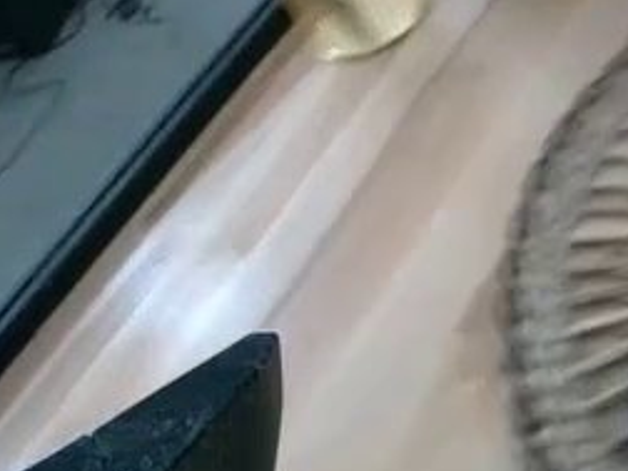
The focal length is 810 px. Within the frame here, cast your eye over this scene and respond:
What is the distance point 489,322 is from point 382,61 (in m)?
0.196

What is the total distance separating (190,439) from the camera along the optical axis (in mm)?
75

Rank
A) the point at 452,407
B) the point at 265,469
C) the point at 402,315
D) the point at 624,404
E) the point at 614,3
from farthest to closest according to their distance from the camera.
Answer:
1. the point at 614,3
2. the point at 402,315
3. the point at 452,407
4. the point at 624,404
5. the point at 265,469

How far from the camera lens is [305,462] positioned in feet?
1.157

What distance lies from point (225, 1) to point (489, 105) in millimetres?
1894

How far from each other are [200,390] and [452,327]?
279 mm

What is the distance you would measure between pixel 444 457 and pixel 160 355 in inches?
6.62

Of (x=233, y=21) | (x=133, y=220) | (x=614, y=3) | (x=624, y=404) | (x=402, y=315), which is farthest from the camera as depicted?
(x=233, y=21)

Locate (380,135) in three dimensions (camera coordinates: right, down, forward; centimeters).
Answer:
(3.7, -5.5, 44.5)

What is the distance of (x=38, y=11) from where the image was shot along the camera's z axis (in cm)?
245.0

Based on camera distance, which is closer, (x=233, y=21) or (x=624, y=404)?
(x=624, y=404)

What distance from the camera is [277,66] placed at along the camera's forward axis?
0.521 m

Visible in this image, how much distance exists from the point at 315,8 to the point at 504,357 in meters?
0.246

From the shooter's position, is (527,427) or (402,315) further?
(402,315)

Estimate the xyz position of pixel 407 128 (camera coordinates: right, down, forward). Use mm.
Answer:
(52, -58, 438)

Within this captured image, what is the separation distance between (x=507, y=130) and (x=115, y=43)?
6.806 ft

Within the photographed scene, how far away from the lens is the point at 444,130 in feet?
1.393

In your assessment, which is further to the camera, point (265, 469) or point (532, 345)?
point (532, 345)

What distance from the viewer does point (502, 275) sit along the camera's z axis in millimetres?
353

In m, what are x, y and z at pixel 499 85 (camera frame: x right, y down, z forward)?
(0.100, -0.080, 0.425)

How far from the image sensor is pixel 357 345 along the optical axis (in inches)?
14.72

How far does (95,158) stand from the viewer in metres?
2.041

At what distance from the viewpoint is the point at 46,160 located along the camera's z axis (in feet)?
7.012
